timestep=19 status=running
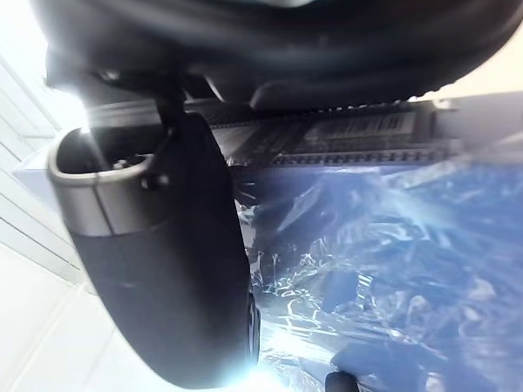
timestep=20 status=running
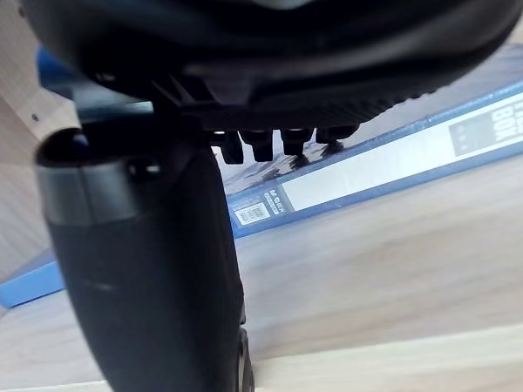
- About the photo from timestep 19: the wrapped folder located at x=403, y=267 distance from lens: 2.9 inches.
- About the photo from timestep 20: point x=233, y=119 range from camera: 2.7 inches.
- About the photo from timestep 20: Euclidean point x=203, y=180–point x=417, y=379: 3.6 inches.
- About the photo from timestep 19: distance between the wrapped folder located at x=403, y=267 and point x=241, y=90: 2.6 inches.
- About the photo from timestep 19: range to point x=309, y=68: 2.4 inches.
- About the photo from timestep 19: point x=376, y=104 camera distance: 3.0 inches.
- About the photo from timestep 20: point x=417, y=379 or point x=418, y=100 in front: Point x=417, y=379.
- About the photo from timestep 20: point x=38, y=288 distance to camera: 11.3 inches.
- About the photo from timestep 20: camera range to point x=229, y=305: 2.7 inches.
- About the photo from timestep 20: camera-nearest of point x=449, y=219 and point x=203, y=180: Point x=203, y=180.
